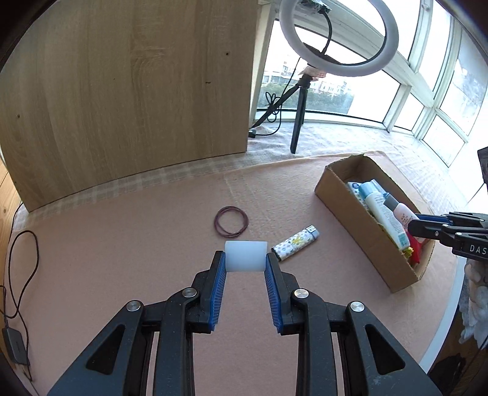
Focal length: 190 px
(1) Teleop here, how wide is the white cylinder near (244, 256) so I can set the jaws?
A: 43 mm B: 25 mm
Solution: B: 25 mm
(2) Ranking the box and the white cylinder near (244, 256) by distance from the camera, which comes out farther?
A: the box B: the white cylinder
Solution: A: the box
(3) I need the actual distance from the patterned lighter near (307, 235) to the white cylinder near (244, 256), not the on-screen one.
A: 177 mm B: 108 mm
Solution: A: 177 mm
